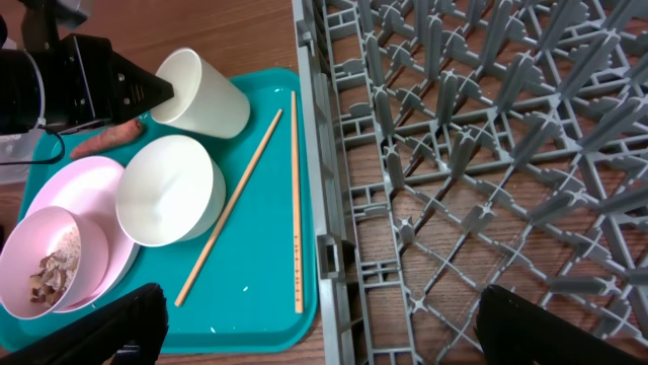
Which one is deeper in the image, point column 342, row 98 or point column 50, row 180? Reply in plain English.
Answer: Point column 50, row 180, it's more distant.
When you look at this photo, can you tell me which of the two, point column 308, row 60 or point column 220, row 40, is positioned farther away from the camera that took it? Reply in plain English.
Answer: I'd go with point column 220, row 40.
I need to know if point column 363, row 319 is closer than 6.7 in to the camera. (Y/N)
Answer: N.
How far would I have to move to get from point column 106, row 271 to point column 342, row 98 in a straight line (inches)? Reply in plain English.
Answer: Close to 13.1 in.
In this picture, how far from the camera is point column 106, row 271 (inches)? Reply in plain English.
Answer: 14.8 in.
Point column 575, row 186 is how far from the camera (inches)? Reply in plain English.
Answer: It's 9.9 in away.
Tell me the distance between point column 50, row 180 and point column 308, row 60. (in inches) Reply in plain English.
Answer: About 15.4 in, straight-line.
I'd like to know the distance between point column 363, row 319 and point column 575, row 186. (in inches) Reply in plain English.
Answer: roughly 7.8 in
